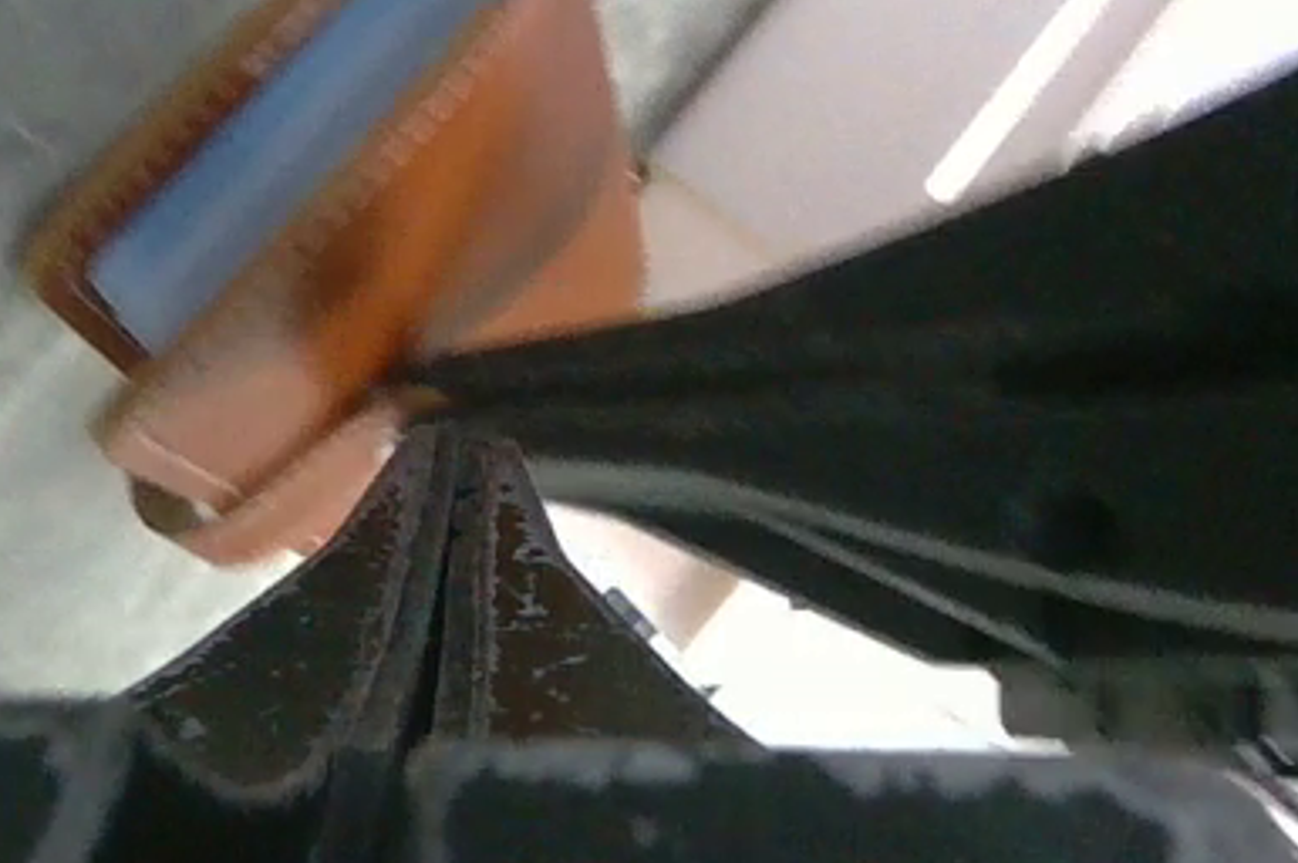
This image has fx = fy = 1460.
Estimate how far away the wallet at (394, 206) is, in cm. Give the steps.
Actual size: about 7.1 cm
Endpoints: (126, 471), (594, 9)
Size in pixels = sqrt((594 - 126)^2 + (471 - 9)^2) = 658 px
Depth = focal length * actual size / size in pixels = 1460 * 7.1 / 658 = 15.8 cm
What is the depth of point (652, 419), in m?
0.16
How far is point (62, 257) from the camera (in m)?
0.14
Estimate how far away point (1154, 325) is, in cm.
12.8
